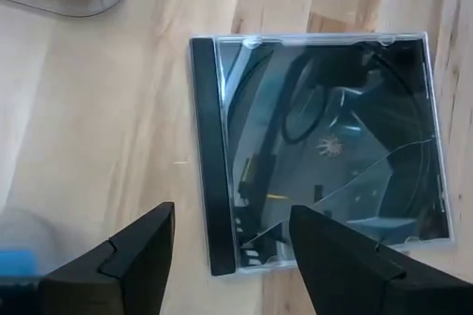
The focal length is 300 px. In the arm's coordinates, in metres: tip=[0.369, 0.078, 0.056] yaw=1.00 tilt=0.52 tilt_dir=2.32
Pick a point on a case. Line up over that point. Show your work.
Case: at (316, 103)
Spot straight below the gripper: (218, 218)
Offset right in the image ≈ 0.057 m
Offset up in the image ≈ 0.065 m
Image right, in the arm's axes = (cos(yaw), sin(yaw)) = (cos(1.00), sin(1.00)) = (0.540, 0.841)
Image up, in the arm's axes = (-sin(yaw), cos(yaw)) = (-0.841, 0.540)
Move = offset right × image right + offset up × image up = 0.057 × (0.540, 0.841) + 0.065 × (-0.841, 0.540) = (-0.024, 0.083) m
New position = tip + move = (0.369, 0.078) + (-0.024, 0.083) = (0.345, 0.161) m
Distance to move = √((-0.024)² + 0.083²) = 0.086 m
Lined up already (within 0.02 m)? 0.086 ≥ 0.02, so no
